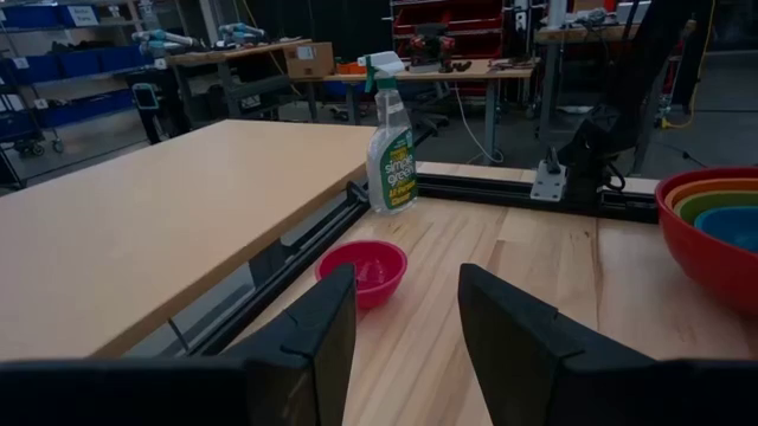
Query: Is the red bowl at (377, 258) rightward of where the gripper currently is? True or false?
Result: False
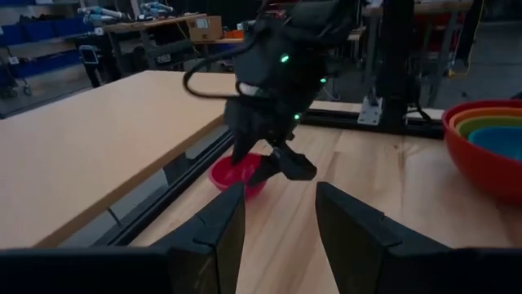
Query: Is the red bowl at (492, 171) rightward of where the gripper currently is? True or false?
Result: True
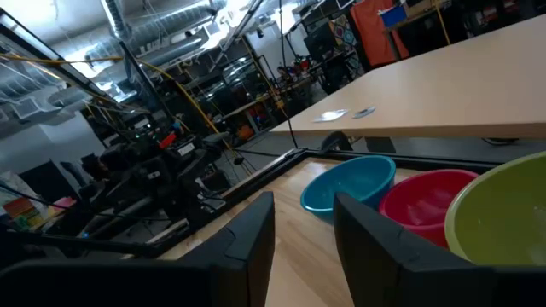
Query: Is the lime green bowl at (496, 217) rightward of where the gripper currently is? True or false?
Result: True
